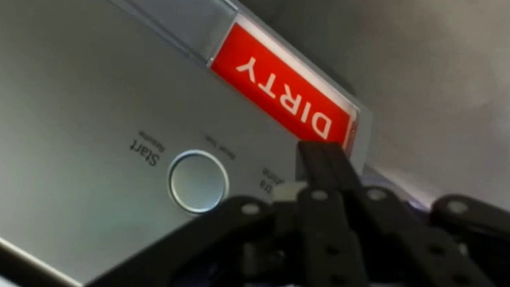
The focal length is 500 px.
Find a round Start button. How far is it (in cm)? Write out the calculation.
Location: (198, 182)
Edge pixels: (173, 200), (220, 161)
Size in pixels = sqrt((220 - 173)^2 + (200 - 161)^2) = 61 px
Actual size: about 2.3 cm
Distance = focal length * actual size / size in pixels = 500 * 2.3 / 61 = 18.9 cm
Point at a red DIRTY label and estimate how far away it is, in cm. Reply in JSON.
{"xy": [280, 84], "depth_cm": 22.7}
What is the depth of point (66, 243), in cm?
14.8
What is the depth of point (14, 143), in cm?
15.1
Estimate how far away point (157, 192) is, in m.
0.17
